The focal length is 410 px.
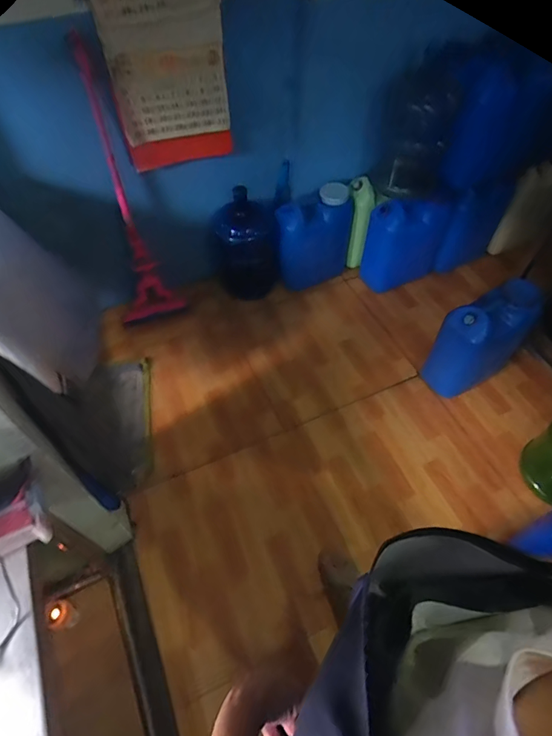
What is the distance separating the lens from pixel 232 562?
1.232m

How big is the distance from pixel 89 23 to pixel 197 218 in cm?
68.8

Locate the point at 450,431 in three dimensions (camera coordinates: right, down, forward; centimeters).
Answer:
(61.2, 22.2, 145.1)

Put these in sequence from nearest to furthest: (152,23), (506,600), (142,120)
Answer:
1. (506,600)
2. (152,23)
3. (142,120)

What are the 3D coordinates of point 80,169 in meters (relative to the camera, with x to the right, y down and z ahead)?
(-0.629, -0.641, 1.334)

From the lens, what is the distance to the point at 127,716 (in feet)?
3.732

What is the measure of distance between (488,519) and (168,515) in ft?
3.361

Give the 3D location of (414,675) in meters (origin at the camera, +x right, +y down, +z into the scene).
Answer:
(0.085, 0.188, 0.252)

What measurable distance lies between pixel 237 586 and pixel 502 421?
3.630 ft

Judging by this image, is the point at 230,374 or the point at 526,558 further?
the point at 230,374

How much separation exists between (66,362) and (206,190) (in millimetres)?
814

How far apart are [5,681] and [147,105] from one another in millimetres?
1421

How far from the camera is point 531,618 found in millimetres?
260

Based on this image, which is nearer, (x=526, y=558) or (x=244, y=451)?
(x=526, y=558)

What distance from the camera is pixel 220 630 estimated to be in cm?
114.6

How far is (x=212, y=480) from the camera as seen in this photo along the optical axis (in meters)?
1.353

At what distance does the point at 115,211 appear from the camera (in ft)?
4.717

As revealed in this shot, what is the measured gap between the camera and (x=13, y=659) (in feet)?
2.054

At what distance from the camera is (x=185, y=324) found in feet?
5.839

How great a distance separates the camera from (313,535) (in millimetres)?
1251

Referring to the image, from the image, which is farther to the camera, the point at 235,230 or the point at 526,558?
the point at 235,230

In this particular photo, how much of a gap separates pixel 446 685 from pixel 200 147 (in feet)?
5.123

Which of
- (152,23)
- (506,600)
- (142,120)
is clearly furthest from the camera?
(142,120)
